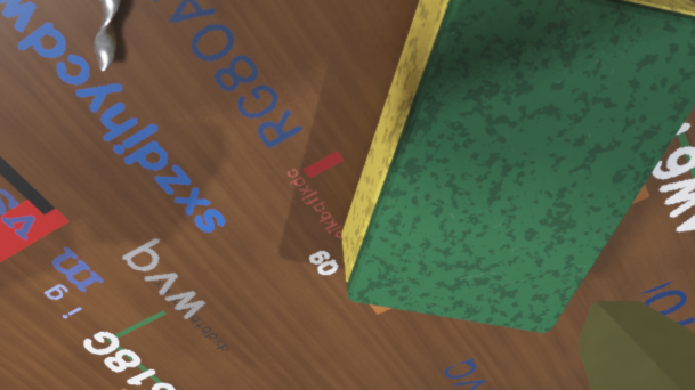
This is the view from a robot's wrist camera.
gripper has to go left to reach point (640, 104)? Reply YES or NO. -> NO
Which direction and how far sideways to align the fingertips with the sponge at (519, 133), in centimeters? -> It's 5.9 cm to the right.
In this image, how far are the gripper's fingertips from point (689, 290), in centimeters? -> 19.7 cm away.
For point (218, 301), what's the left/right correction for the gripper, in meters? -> That's 0.023 m to the left.
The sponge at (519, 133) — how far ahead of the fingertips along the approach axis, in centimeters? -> 6.9 cm ahead.
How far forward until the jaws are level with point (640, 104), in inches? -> It's 2.7 in.
